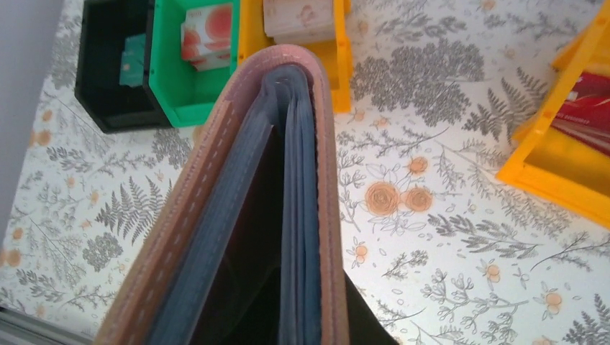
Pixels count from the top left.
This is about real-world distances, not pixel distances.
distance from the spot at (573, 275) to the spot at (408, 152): 7.9 in
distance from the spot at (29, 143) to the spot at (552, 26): 30.9 in
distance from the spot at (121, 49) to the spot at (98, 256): 12.6 in
